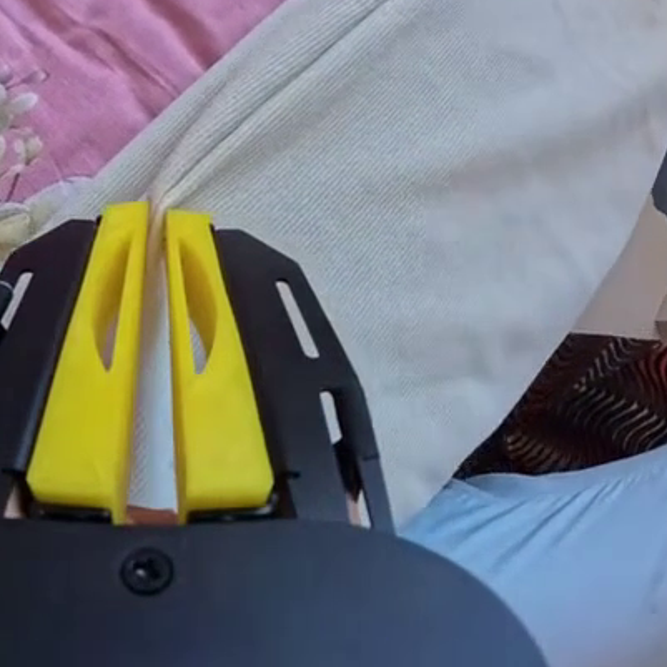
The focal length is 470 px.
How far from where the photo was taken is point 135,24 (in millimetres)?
232

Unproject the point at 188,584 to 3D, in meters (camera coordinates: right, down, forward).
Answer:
(-0.015, 0.031, 0.053)

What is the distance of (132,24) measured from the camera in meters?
0.231

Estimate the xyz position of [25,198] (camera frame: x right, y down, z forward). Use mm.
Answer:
(-170, -70, 214)

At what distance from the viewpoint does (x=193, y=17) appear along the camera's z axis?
9.61 inches

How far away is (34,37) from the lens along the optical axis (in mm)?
209

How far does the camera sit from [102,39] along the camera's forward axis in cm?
22.6

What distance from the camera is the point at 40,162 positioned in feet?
0.705

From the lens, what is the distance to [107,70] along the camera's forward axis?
0.748 ft

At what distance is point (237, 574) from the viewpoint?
5.6cm

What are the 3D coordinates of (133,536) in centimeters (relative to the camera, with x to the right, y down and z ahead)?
(-2.3, 2.7, 5.5)

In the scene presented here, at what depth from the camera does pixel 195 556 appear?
0.055m
